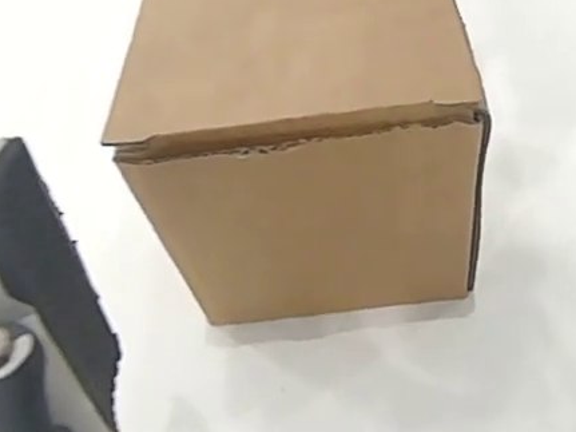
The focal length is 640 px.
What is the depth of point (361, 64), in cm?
14.9
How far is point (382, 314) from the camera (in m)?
0.200
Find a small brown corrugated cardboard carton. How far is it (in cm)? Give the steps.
Pixel: (298, 127)
Endpoints: (113, 146), (483, 103)
Apparent size = √((483 − 113)² + (146 − 103)²) = 372 px
Real size ≈ 8.3 cm
Distance from the camera = focal length × real size ÷ apparent size = 640 × 8.3 ÷ 372 = 14.3 cm
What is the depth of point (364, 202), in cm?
16.2
